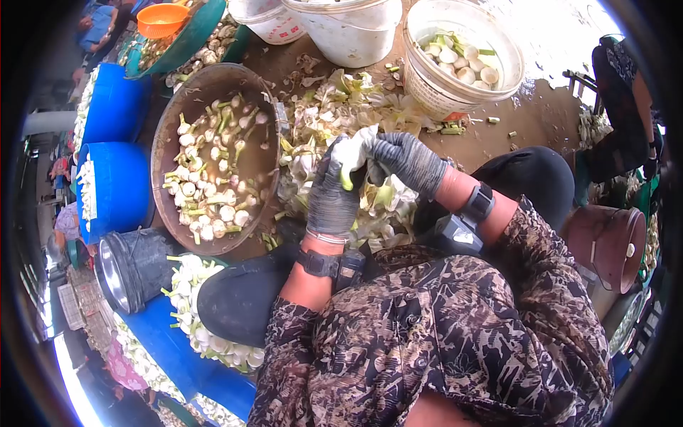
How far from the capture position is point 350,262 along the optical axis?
1.033 ft

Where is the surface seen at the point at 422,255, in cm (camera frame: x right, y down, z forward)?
(12.9, 6.1, 33.7)

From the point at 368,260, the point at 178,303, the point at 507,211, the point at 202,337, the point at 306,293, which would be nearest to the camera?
the point at 507,211

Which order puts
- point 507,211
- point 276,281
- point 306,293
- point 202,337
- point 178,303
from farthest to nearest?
1. point 178,303
2. point 202,337
3. point 276,281
4. point 306,293
5. point 507,211

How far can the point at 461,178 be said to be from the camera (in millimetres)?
247

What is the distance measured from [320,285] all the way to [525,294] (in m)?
0.302

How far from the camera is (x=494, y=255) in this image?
25.0 centimetres

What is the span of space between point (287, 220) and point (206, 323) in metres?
0.432

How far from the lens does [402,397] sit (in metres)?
0.135

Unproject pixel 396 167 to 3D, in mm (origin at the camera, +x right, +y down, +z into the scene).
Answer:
(67, -62, 261)

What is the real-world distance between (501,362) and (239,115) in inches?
33.37

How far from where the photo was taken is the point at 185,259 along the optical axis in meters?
0.630

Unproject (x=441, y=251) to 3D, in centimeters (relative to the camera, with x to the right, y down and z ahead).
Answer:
(16.6, 5.8, 33.9)

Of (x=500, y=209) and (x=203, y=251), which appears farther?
(x=203, y=251)

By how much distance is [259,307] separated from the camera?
35.2 centimetres

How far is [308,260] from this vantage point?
12.81 inches

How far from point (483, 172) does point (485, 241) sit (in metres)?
0.158

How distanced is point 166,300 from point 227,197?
1.679 ft

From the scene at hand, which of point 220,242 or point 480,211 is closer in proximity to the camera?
point 480,211

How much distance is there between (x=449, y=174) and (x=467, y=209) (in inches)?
2.03

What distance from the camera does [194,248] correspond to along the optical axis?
628 mm

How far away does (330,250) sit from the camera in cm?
33.4
